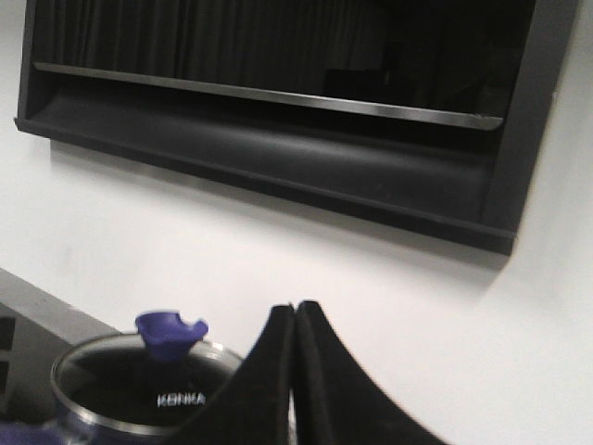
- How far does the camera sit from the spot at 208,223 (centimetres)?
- About 67.1 cm
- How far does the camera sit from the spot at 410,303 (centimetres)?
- About 54.0 cm
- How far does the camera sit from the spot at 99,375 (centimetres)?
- About 37.2 cm
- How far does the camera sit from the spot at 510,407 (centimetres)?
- About 48.7 cm
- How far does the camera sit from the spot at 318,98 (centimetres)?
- About 52.4 cm
